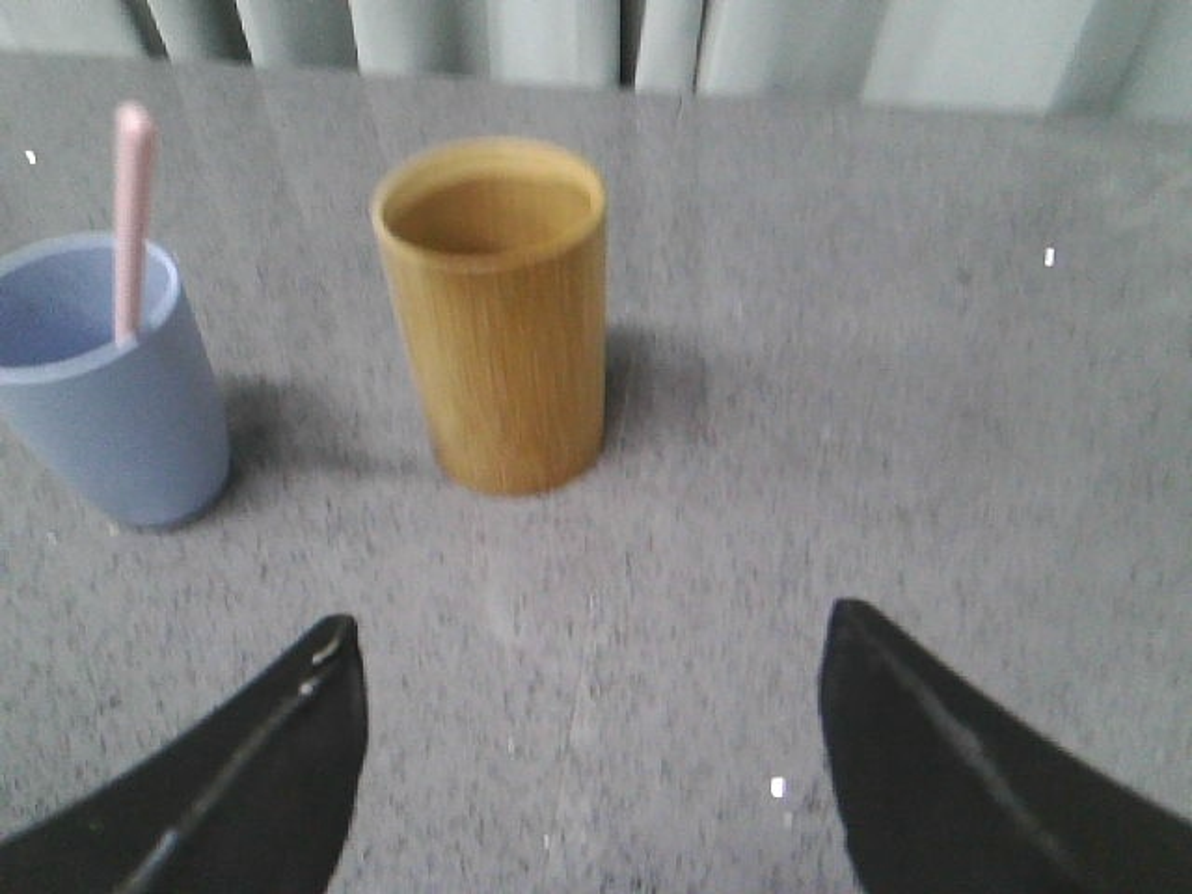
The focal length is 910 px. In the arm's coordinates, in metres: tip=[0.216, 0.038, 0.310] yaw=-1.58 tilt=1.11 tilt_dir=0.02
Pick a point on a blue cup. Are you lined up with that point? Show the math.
Blue cup: pixel (125, 419)
Where the gripper would land if lowered straight down: below the picture
Gap right in the picture ≈ -0.177 m
Gap up in the picture ≈ 0.168 m
Picture right, in the arm's axes = (cos(yaw), sin(yaw)) = (cos(-1.58), sin(-1.58)) = (-0.009, -1.000)
Picture up, in the arm's axes = (-sin(yaw), cos(yaw)) = (1.000, -0.009)
Move = gap right × picture right + gap up × picture up = -0.177 × (-0.009, -1.000) + 0.168 × (1.000, -0.009) = (0.170, 0.175) m
Goal = tip + move = (0.216, 0.038) + (0.170, 0.175) = (0.386, 0.213) m
Distance to move = √(0.170² + 0.175²) = 0.244 m
Lined up (within 0.02 m)? 0.244 ≥ 0.02, so no
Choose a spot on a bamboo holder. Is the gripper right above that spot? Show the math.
Bamboo holder: pixel (490, 224)
Where the gripper would land if lowered straight down: below the picture
Gap right in the picture ≈ -0.050 m
Gap up in the picture ≈ 0.250 m
Picture right, in the arm's axes = (cos(yaw), sin(yaw)) = (cos(-1.58), sin(-1.58)) = (-0.009, -1.000)
Picture up, in the arm's axes = (-sin(yaw), cos(yaw)) = (1.000, -0.009)
Move = gap right × picture right + gap up × picture up = -0.050 × (-0.009, -1.000) + 0.250 × (1.000, -0.009) = (0.250, 0.048) m
Goal = tip + move = (0.216, 0.038) + (0.250, 0.048) = (0.466, 0.086) m
Distance to move = √(0.250² + 0.048²) = 0.255 m
Lined up (within 0.02 m)? 0.255 ≥ 0.02, so no
